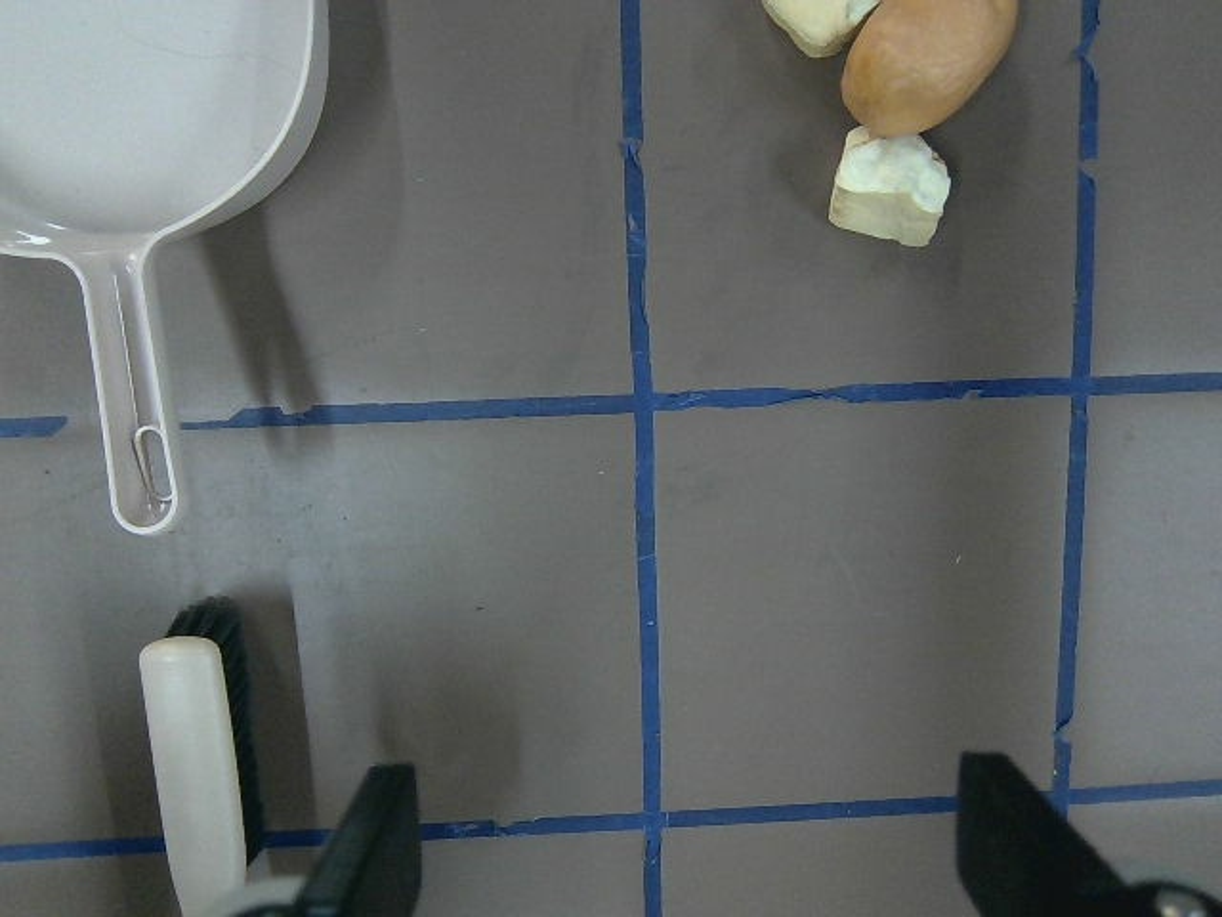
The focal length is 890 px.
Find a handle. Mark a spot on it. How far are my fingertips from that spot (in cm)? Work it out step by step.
Where the fingertips would meet: at (680, 778), depth ≈ 16.0 cm
Handle: at (121, 310), depth ≈ 39.5 cm
Forward = object depth - fingertip depth = 39.5 - 16.0 = 23.5 cm
Right of the fingertips ≈ -23.2 cm
Down from the fingertips ≈ -12.4 cm
Straight-line distance = √(forward² + right² + down²) = √(23.5² + (-23.2)² + (-12.4)²) = 35.3 cm
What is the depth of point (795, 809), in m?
0.510
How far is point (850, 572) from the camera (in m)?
0.490
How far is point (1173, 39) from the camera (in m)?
0.455
